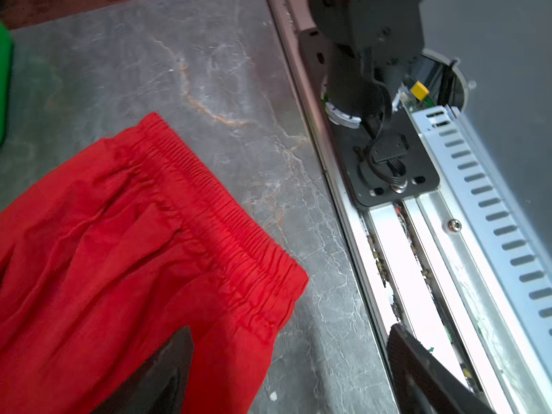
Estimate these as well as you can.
closest to lens, the spot at (60, 26) or the spot at (102, 134) - the spot at (102, 134)
straight-line distance the spot at (87, 177) to the spot at (132, 193) - 2.9 centimetres
the spot at (320, 278)–the spot at (60, 26) distance - 44.2 centimetres
the spot at (548, 30) to the spot at (102, 134) straight line - 47.5 centimetres
